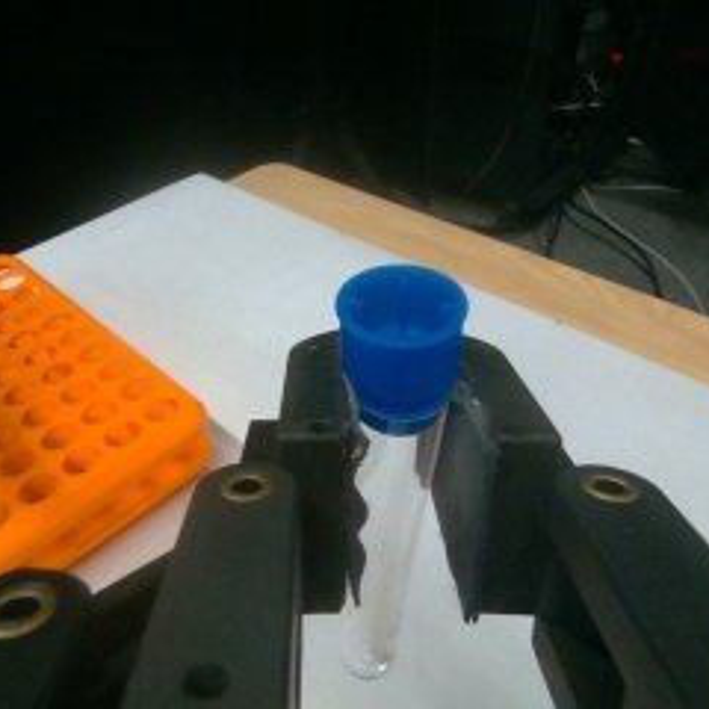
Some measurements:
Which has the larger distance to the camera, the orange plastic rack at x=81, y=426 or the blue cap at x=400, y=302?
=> Of the orange plastic rack at x=81, y=426 and the blue cap at x=400, y=302, the one farther from the camera is the orange plastic rack.
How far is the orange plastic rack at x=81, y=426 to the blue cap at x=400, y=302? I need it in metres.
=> Measured point to point, the orange plastic rack at x=81, y=426 and the blue cap at x=400, y=302 are 0.275 m apart.
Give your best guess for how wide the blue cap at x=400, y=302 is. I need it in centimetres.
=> The blue cap at x=400, y=302 measures 1.3 cm across.
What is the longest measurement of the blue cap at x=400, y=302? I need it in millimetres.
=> The object referred to as the blue cap at x=400, y=302 is roughly 20 mm long.
